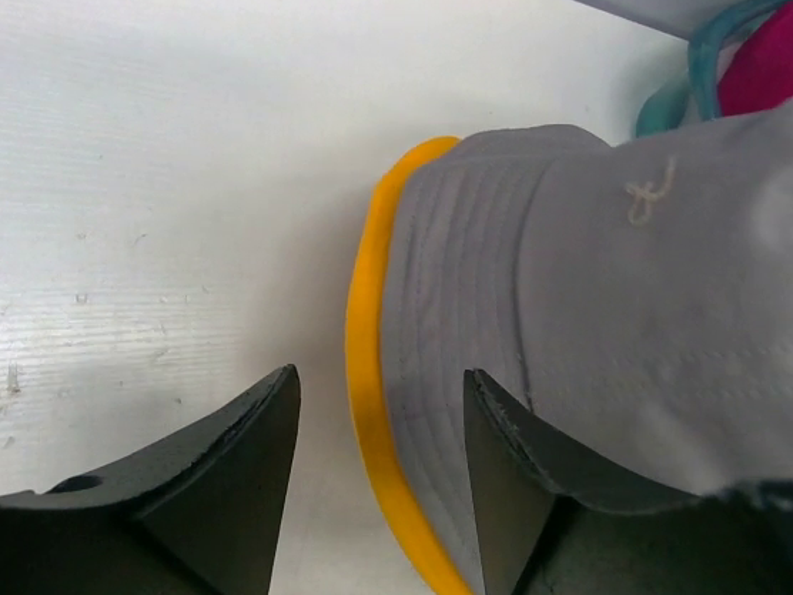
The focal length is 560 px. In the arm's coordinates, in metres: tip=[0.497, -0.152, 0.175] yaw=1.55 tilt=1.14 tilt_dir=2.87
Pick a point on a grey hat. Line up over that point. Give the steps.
Grey hat: at (656, 288)
Spot straight below the gripper: (246, 397)
Gap right in the image ≈ 0.063 m
Gap up in the image ≈ 0.024 m
Image right, in the arm's axes = (cos(yaw), sin(yaw)) = (cos(1.55), sin(1.55)) = (0.021, 1.000)
Image up, in the arm's axes = (-sin(yaw), cos(yaw)) = (-1.000, 0.021)
Move = gap right × image right + gap up × image up = 0.063 × (0.021, 1.000) + 0.024 × (-1.000, 0.021) = (-0.023, 0.064) m
Target = tip + move = (0.497, -0.152) + (-0.023, 0.064) = (0.474, -0.088) m
Distance to move = √((-0.023)² + 0.064²) = 0.068 m
Already lined up (within 0.02 m)? 0.068 ≥ 0.02, so no
